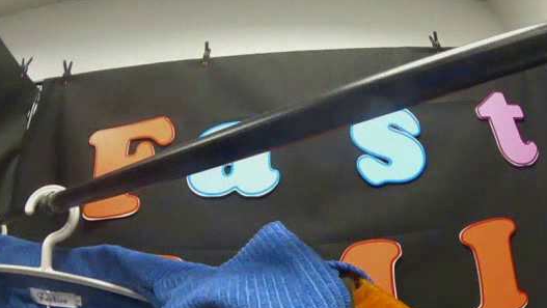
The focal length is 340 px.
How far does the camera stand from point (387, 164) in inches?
29.27

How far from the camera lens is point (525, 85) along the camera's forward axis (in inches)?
32.77

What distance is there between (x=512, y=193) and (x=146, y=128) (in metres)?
0.96

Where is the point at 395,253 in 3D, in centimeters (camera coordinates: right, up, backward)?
(25.1, -24.5, -64.1)

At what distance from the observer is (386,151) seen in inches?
29.89

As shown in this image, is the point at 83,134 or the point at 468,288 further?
the point at 83,134

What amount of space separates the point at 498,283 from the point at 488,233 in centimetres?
13.8

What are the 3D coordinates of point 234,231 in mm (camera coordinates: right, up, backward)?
(-86, -186, -685)

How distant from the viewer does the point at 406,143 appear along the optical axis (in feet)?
2.51

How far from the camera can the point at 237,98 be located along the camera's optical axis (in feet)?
2.96

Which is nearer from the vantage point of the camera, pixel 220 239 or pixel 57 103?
pixel 220 239

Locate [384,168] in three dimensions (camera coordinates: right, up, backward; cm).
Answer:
(25.5, -4.1, -73.8)

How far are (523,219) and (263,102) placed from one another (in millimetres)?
765

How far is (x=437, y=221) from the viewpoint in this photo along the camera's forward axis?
0.67 metres

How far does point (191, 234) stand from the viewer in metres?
0.68

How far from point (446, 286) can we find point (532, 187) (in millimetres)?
381

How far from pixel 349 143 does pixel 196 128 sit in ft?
1.29

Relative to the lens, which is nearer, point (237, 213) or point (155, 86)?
point (237, 213)

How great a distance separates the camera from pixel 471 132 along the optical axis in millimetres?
767

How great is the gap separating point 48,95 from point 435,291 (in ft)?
3.90

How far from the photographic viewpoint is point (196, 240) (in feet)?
2.22
